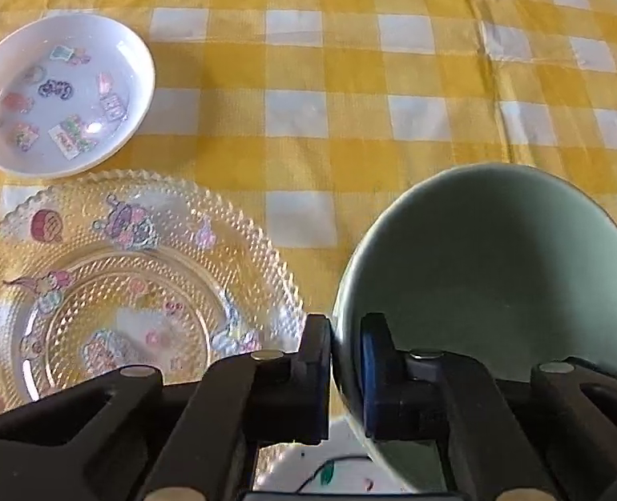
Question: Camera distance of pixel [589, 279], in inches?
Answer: Roughly 6.6in from the viewpoint.

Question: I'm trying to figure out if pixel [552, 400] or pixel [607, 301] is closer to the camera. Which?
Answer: Pixel [552, 400] is closest.

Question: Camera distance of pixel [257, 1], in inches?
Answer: I'd say 12.2in.

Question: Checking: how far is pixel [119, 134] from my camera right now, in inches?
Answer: Around 10.2in.

